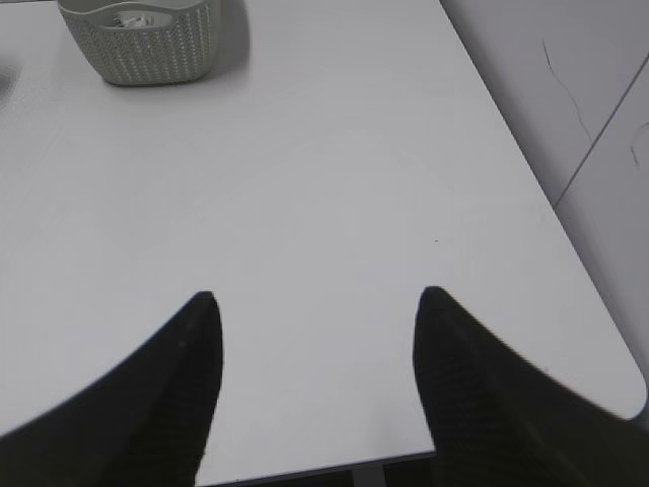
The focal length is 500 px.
Q1. Camera-to-pale panel wall @ (577, 92) range, in inches? Digits only.
A1. 16.9

Q2. Distance of point (329, 451) from camera < 22 inches? Yes or no?
A2. yes

Q3. What's the distance to point (631, 73) from the camera position, in inches? Digits only.
A3. 14.5

Q4. How much is the distance from the pale panel wall @ (577, 92) to point (631, 73), in inches? Digits only.
A4. 2.4

Q5. Compute the depth of point (15, 294) in camera coordinates. (Unit: inches) Digits only.
A5. 14.8

Q6. Which is farther away in this picture, point (14, 288) or point (164, 38)?
A6. point (164, 38)

